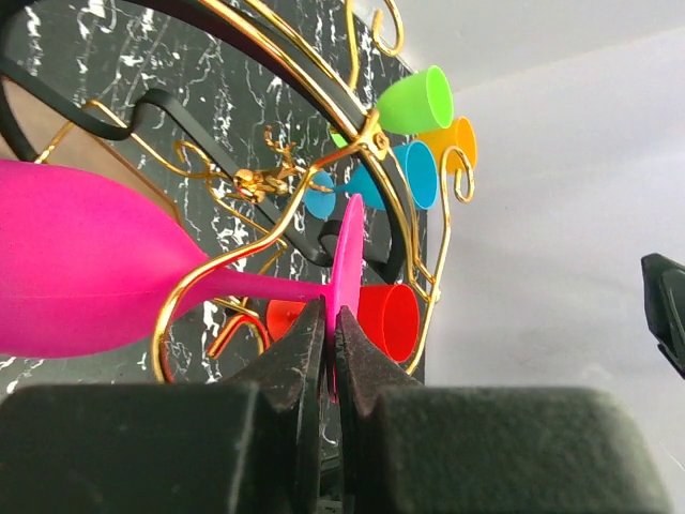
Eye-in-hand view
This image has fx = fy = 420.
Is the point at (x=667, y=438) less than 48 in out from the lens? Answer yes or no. yes
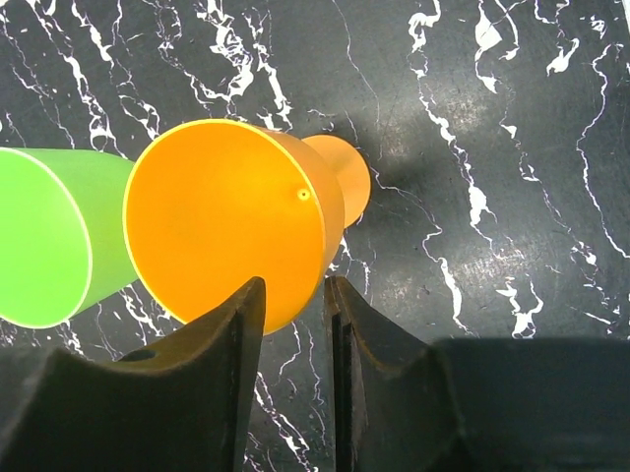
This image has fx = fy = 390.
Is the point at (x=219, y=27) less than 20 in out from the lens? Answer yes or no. yes
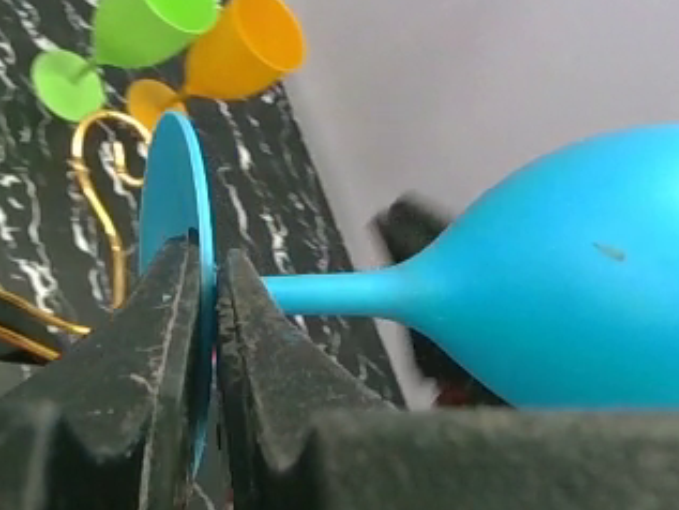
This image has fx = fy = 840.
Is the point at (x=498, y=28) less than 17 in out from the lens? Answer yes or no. no
